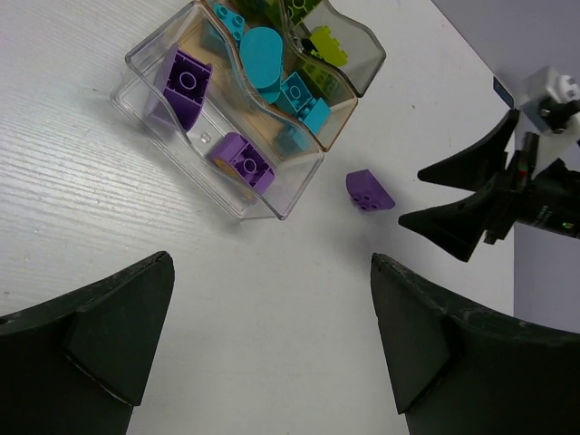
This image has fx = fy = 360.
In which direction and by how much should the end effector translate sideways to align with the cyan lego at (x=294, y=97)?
16 millimetres right
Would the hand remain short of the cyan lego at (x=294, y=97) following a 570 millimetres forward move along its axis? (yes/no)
no
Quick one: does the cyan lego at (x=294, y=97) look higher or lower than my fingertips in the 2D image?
higher
